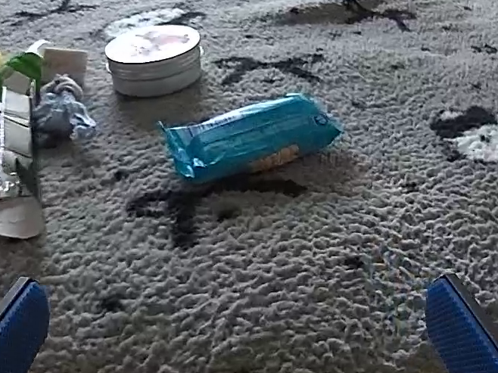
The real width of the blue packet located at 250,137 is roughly 36 millimeters.
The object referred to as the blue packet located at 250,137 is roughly 92 millimeters long.
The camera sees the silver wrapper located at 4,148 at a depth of 241 millimeters.
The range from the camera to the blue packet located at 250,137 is 240 millimeters.
